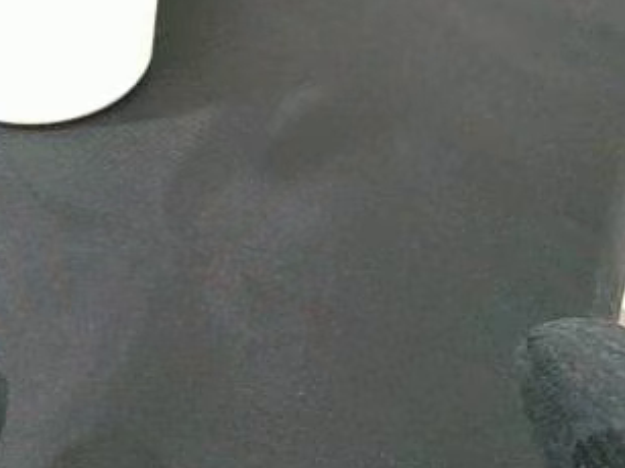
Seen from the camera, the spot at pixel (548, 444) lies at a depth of 9.5cm.
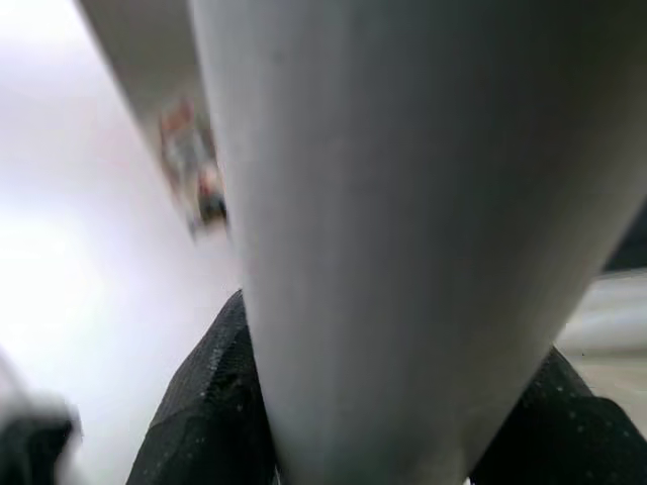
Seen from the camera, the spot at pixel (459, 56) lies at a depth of 4.2cm.
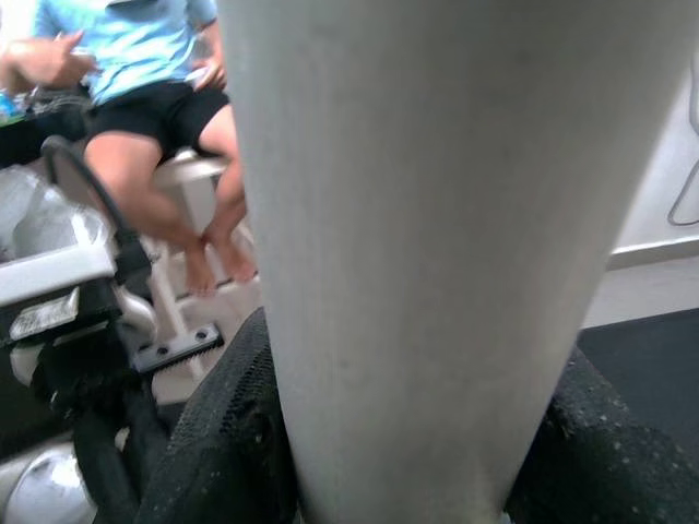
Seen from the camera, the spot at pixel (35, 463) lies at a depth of 27.1cm.
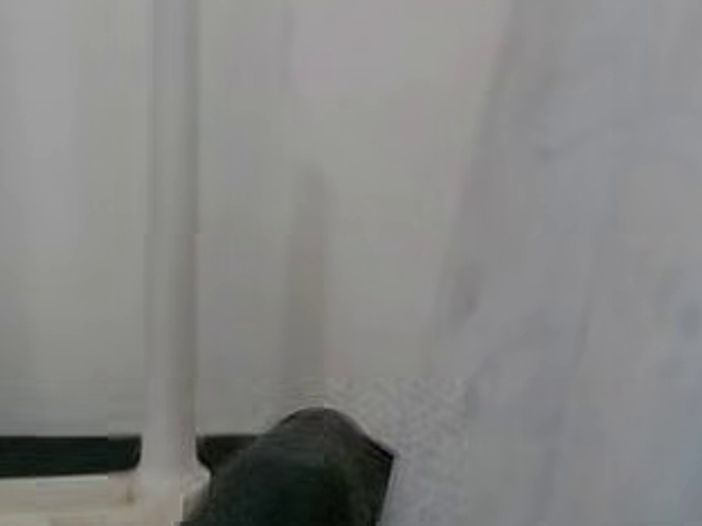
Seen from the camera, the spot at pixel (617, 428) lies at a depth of 6.1cm.
